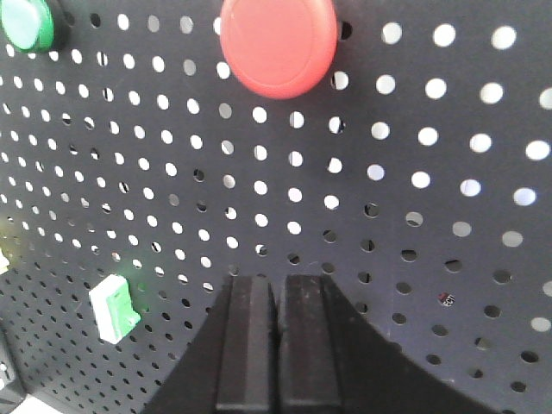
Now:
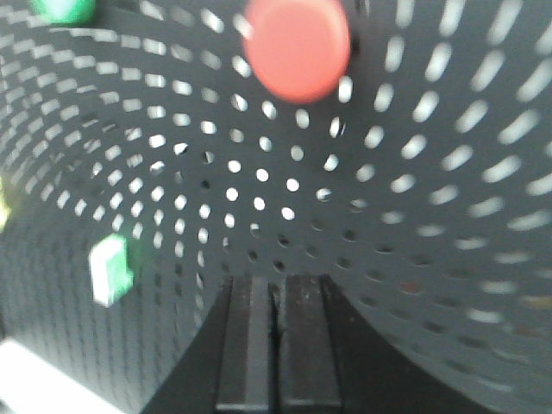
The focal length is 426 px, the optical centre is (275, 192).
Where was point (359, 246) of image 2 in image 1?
[378, 256]
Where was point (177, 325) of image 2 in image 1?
hidden
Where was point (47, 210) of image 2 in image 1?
[47, 248]
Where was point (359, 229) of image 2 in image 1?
[375, 238]
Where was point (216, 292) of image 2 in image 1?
hidden
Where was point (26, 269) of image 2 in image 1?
[34, 311]
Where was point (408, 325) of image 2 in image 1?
[445, 341]
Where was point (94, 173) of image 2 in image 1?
[86, 205]
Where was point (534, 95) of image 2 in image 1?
out of view
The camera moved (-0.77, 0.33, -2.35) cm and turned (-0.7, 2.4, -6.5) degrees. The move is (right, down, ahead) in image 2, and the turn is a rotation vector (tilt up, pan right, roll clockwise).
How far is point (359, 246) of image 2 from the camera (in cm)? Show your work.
In image 1: (378, 256)
Lens distortion: small
Corrected for the turn = (378, 256) rotated by (0.7, -2.4, 6.5) degrees = (352, 260)
Shift in y = 260 - 246 = 14 px
Pixels from centre = 260 - 192 = 68 px
Depth = (focal length * move down - pixels from centre * move ahead) / shift = (426 * 0.33 - 68 * (-2.35)) / 14 = (140.58 - (-159.8)) / 14 = 300.38 / 14 = 21.5 cm
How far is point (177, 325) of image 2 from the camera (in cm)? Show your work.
In image 1: hidden, so can't triangulate
Estimated depth: about 29.3 cm
